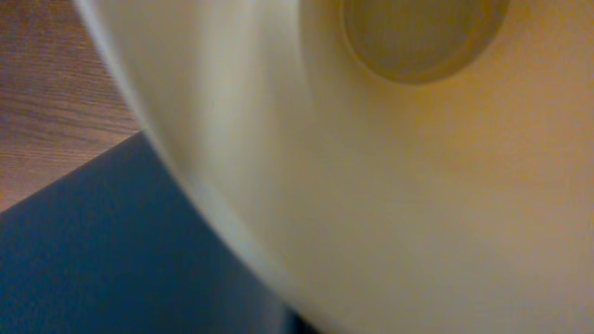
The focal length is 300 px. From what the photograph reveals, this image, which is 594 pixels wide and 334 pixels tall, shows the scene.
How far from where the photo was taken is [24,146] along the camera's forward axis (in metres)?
0.246

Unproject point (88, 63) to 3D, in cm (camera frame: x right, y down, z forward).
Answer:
(-14.4, -7.2, 20.5)

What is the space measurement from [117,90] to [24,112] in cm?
9.1

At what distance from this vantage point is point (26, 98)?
0.743ft

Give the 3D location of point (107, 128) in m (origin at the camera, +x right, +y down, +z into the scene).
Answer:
(-0.142, -0.029, 0.223)

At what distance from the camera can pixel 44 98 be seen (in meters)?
0.223

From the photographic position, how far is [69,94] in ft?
0.714

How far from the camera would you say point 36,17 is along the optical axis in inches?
7.84

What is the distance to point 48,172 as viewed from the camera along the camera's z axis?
25.2 centimetres

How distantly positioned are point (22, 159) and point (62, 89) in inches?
3.37

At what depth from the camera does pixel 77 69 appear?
208mm

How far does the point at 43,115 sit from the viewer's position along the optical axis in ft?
0.753

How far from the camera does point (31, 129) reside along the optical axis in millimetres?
237

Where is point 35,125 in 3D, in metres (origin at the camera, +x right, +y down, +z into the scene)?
(-0.207, -0.033, 0.235)

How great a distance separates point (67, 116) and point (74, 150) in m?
0.028
